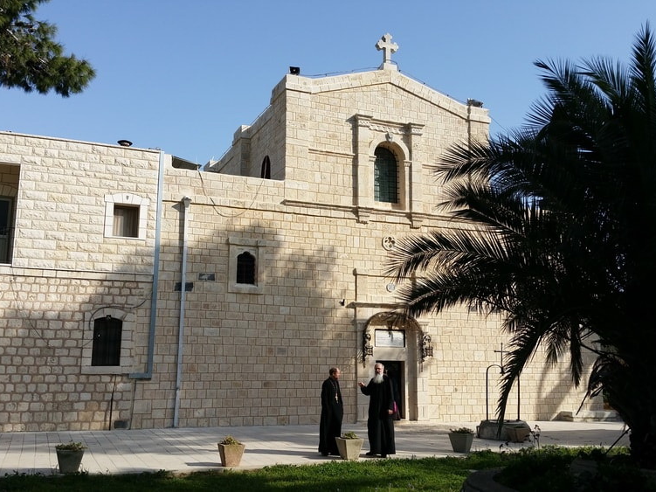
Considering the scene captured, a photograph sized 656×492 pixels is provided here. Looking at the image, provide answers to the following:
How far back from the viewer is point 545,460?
25.3 ft

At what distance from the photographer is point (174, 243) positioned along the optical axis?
16.0 metres

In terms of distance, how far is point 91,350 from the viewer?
14888 millimetres

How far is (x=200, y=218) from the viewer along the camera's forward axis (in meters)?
16.3

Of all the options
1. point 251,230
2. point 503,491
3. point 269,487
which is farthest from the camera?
point 251,230

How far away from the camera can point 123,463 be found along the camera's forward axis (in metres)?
9.82

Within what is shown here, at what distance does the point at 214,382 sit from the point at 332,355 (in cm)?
300

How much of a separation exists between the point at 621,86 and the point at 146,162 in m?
11.3

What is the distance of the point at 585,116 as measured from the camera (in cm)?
790

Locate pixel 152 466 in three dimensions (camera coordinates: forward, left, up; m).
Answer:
(9.56, 2.45, -3.08)

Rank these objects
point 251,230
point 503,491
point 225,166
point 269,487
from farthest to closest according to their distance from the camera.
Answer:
1. point 225,166
2. point 251,230
3. point 269,487
4. point 503,491

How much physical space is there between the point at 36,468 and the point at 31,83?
5.37 metres

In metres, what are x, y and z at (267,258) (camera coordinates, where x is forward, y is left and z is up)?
(16.74, 1.47, -0.30)

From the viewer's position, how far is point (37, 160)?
15244 mm

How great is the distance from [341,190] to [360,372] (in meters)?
4.71

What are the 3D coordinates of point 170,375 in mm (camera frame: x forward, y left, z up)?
(15409, 3542, -2911)

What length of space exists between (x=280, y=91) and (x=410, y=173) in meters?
4.10

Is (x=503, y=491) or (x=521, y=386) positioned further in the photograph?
(x=521, y=386)

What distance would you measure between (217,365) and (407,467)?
732cm

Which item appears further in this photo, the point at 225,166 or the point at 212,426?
the point at 225,166

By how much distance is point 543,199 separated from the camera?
773 centimetres

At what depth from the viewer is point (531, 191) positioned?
25.4 feet

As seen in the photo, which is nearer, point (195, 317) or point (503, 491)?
point (503, 491)
